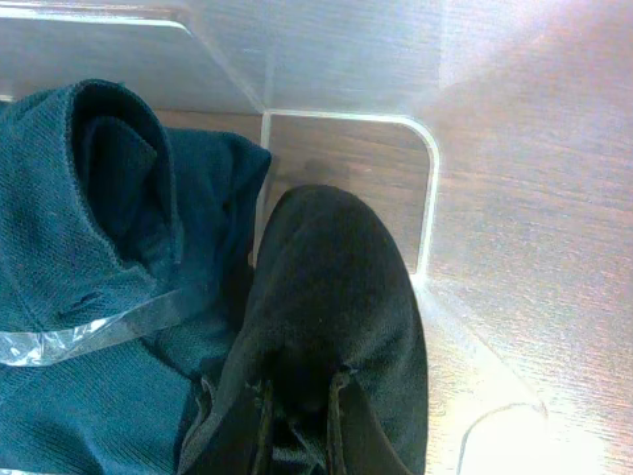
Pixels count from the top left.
| 3D dist point (94, 85) to point (423, 176) | 13.6 cm |
| point (177, 222) distance from lens | 13.0 cm |
| point (423, 176) z distance from camera | 19.1 cm |
